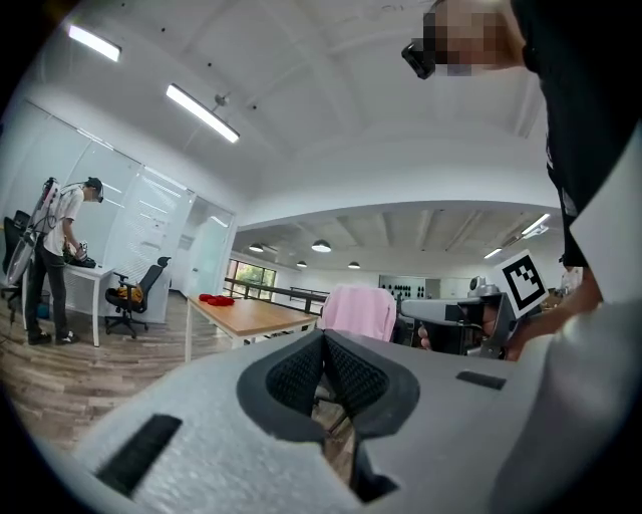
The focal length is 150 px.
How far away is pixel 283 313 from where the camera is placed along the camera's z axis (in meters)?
1.56

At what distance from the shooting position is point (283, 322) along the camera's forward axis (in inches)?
47.21

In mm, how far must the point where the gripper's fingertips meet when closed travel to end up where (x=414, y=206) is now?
2060

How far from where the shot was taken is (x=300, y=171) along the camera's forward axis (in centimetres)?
278.2

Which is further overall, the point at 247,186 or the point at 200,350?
the point at 247,186

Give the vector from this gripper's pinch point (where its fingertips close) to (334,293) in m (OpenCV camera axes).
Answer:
(0.066, 0.159, 0.727)

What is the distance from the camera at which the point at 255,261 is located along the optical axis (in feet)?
21.23

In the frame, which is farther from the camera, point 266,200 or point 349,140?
point 266,200

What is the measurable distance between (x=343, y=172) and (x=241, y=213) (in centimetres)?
248.3

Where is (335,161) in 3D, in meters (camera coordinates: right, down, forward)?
(0.249, -1.686, 2.419)

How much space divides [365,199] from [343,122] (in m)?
1.66

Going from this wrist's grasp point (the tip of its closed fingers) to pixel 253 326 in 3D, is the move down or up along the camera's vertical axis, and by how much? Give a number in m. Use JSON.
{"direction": "down", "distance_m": 0.437}

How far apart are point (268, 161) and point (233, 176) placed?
2.947 feet

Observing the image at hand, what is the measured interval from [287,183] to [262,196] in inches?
28.69

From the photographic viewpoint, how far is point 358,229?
633.8cm

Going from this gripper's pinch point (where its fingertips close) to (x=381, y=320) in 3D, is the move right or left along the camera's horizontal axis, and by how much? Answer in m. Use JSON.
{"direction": "right", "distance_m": 0.287}

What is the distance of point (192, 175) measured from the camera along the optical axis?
2206 mm

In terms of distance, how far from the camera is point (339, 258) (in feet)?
25.29

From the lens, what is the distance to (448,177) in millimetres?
1452

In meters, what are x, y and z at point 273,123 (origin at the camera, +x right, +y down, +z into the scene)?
(-0.926, -2.548, 2.290)

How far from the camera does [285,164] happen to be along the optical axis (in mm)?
3144

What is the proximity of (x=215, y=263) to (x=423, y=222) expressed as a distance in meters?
6.31

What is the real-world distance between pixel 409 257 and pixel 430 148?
233.57 inches

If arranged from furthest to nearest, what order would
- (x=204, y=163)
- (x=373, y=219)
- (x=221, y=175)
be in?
(x=373, y=219) > (x=221, y=175) > (x=204, y=163)

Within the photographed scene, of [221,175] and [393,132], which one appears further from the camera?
[221,175]

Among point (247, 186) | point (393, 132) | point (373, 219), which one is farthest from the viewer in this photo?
point (373, 219)

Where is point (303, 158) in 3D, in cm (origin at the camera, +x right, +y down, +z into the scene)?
(-38.5, -209.9, 289.4)
